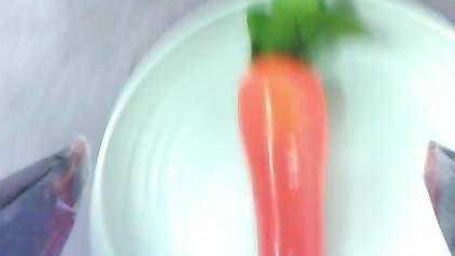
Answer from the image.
> Please say if the carrot at (x=284, y=150) is on the left or right of the tool.
right
> left or right for the plate at (x=165, y=160)
left
> What is the distance between the camera and the carrot at (x=284, y=150), in m? Round it.
0.21 m
> would 0.05 m of forward travel leave the gripper short of the plate at (x=165, y=160)
yep
